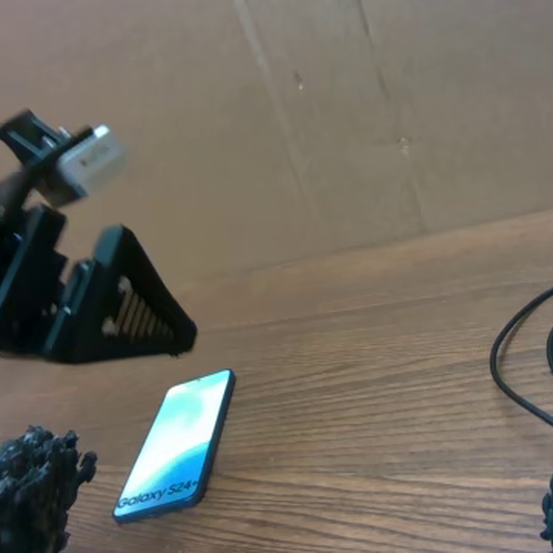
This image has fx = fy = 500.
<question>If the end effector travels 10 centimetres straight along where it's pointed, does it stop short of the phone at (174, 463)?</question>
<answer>Yes.</answer>
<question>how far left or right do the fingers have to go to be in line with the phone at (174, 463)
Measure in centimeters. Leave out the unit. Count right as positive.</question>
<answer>-11.9</answer>
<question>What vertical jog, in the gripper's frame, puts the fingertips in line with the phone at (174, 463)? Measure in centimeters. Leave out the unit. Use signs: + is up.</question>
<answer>-23.7</answer>
